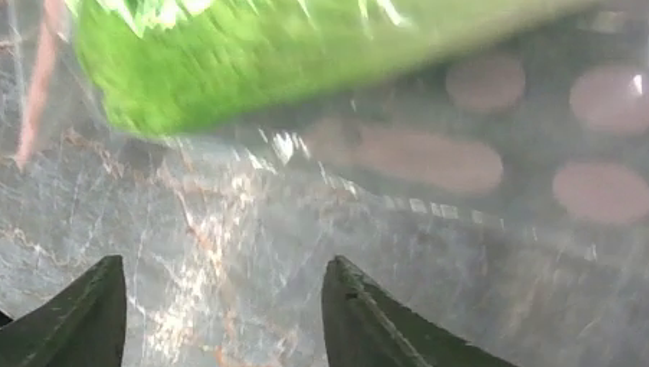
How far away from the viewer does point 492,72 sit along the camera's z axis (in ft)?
0.762

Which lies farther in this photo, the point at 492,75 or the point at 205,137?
the point at 205,137

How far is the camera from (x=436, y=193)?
9.27 inches

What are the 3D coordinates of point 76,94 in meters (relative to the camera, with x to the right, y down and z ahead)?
(-0.113, -0.041, 0.271)

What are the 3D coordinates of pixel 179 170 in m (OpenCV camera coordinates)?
(-0.062, -0.005, 0.259)

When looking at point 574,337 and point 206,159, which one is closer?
point 574,337

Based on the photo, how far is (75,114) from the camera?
27.1 centimetres

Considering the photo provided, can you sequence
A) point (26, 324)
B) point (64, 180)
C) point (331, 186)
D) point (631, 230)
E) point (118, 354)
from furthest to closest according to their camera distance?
point (64, 180) > point (331, 186) > point (631, 230) > point (118, 354) > point (26, 324)

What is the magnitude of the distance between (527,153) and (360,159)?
0.058 metres

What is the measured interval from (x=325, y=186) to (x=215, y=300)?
6.6 centimetres

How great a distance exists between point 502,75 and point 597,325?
91 mm

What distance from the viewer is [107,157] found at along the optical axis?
0.266 meters

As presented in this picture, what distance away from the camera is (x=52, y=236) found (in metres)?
0.272

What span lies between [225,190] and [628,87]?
148mm

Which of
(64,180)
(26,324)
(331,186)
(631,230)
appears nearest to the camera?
(26,324)

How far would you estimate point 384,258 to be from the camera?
9.41 inches

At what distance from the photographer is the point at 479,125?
0.233 metres

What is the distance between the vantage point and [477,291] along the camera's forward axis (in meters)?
0.232

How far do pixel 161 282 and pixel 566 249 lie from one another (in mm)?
156

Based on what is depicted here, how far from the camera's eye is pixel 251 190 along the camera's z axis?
251mm

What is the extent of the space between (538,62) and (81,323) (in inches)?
7.27

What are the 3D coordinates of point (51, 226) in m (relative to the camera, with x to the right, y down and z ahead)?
(-0.127, 0.020, 0.273)
